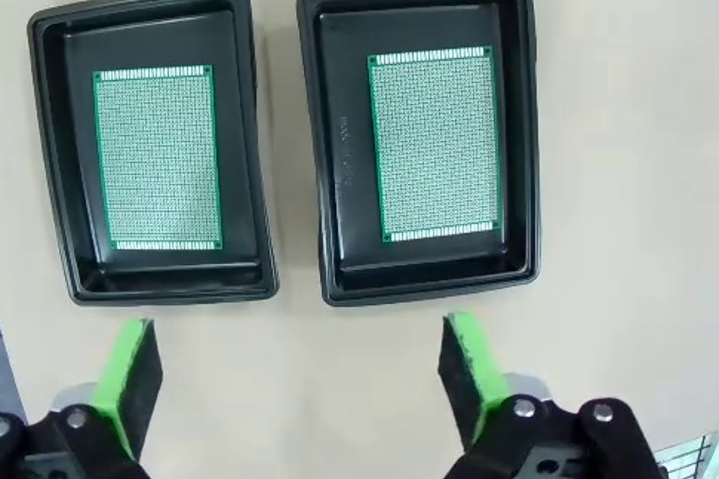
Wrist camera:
**Give me the longest visible dimension of the thin green board at (156, 125). In inches, please. No need to be exact.**
5 in

